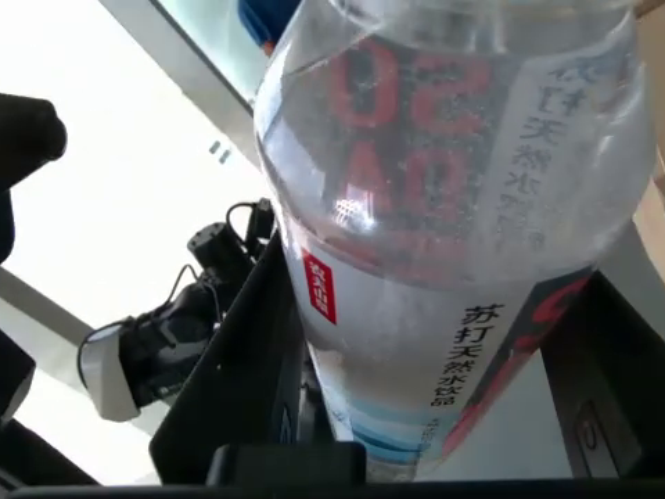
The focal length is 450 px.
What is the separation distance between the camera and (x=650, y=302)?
1.355 m

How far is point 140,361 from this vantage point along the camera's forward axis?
61.0 centimetres

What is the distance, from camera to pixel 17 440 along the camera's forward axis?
0.257m

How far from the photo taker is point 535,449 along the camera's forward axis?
125.1cm

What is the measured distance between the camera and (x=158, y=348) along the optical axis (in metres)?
0.600

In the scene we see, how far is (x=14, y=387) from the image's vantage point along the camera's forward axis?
23.5 centimetres

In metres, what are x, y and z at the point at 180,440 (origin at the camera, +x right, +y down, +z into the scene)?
(-0.023, 0.029, 0.070)

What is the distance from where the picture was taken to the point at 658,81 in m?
0.563

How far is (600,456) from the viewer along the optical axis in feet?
0.256

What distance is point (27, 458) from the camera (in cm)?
25.8
